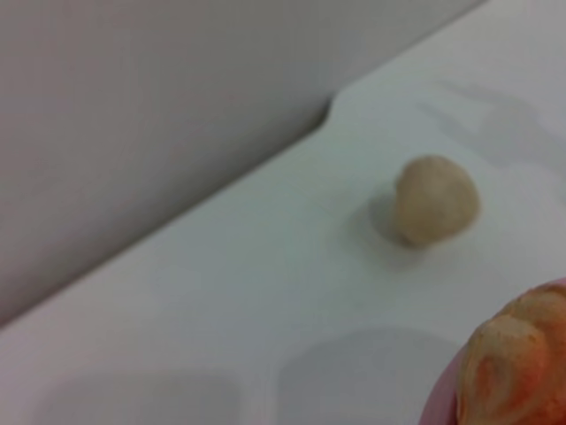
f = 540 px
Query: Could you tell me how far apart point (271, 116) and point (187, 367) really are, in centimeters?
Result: 21 cm
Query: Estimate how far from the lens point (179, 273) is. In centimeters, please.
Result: 35 cm
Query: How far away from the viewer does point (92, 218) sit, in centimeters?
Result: 35 cm
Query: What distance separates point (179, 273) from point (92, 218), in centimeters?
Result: 7 cm
